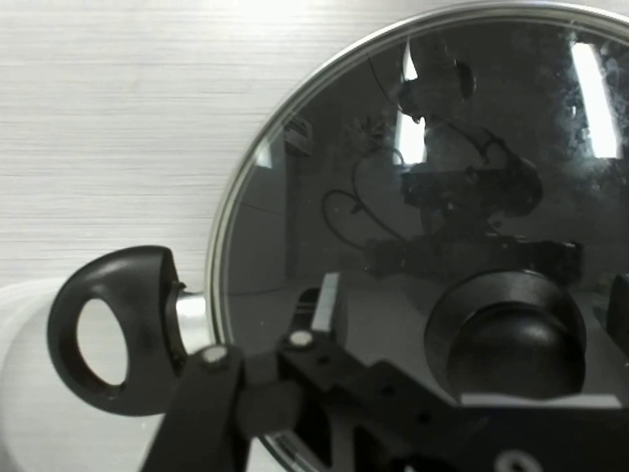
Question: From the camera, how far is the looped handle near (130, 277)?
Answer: 8.5in

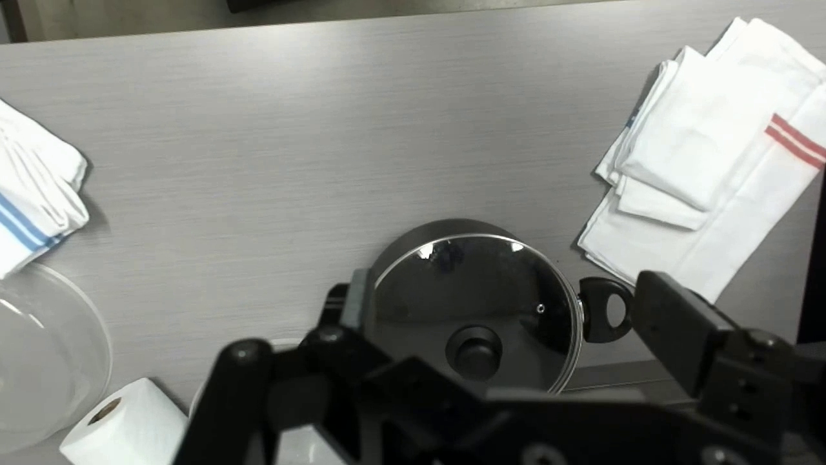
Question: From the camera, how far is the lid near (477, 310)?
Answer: 20.0in

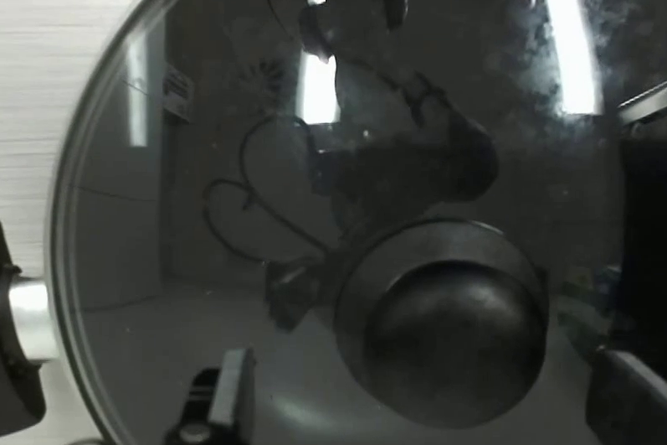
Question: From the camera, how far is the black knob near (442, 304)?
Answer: 5.8in

